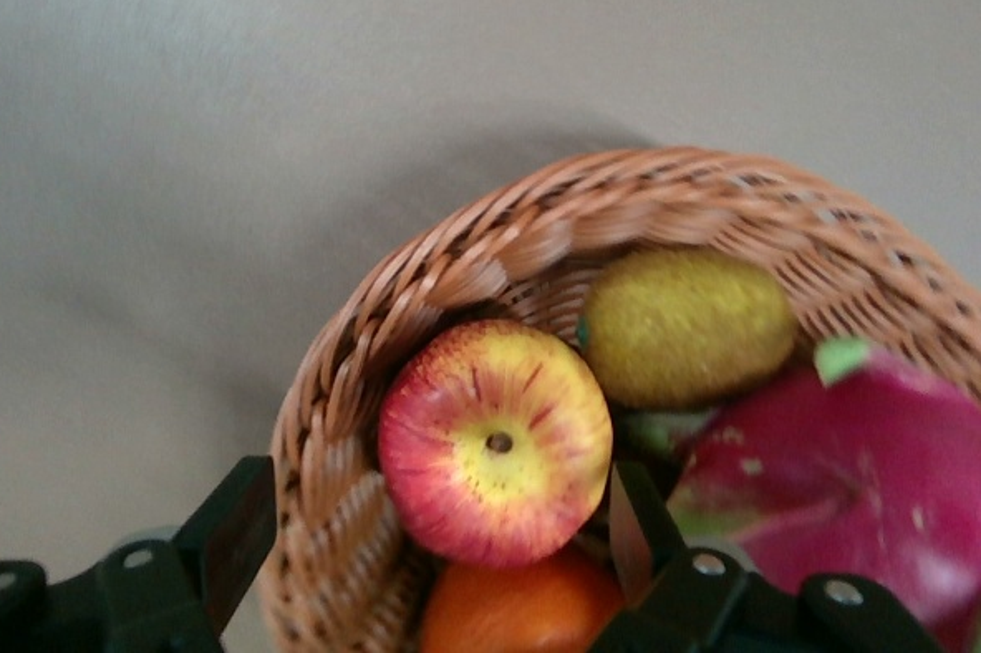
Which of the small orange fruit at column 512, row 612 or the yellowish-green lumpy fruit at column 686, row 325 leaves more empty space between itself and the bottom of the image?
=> the yellowish-green lumpy fruit
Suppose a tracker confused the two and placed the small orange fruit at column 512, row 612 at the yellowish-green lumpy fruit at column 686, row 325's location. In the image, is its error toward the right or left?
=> right
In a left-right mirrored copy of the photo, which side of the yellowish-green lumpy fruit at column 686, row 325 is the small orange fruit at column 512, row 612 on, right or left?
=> right
